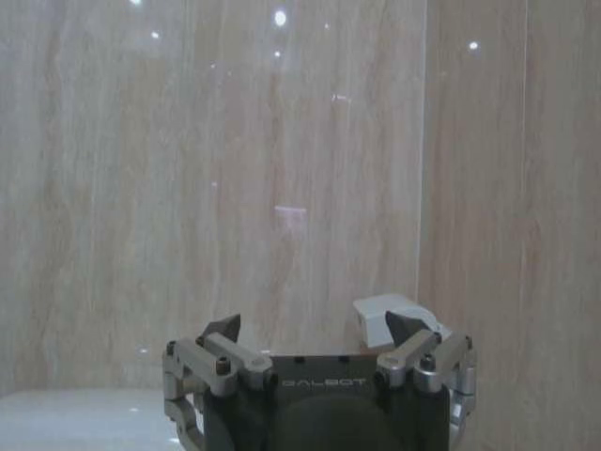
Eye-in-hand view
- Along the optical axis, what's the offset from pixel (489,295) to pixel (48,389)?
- 0.091 metres.
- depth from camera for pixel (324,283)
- 0.585 metres.
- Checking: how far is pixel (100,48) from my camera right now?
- 0.571 metres.
